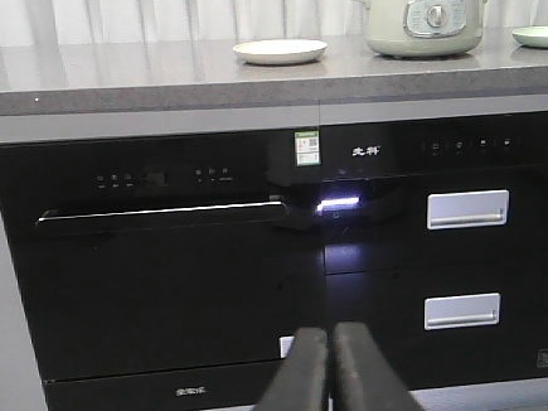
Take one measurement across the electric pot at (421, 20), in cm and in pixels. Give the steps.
Physical size ≈ 23.0 cm
Endpoints: (366, 22), (482, 18)
Size in pixels = sqrt((482 - 366)^2 + (22 - 18)^2) = 116 px
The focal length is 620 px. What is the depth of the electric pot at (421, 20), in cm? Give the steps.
Depth = focal length * physical size / size in pixels = 620 * 23.0 / 116 = 122.9 cm
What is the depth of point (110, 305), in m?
1.24
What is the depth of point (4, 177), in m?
1.12
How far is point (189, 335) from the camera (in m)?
1.29
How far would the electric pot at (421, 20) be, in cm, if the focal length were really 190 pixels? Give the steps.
Depth = focal length * physical size / size in pixels = 190 * 23.0 / 116 = 37.7 cm
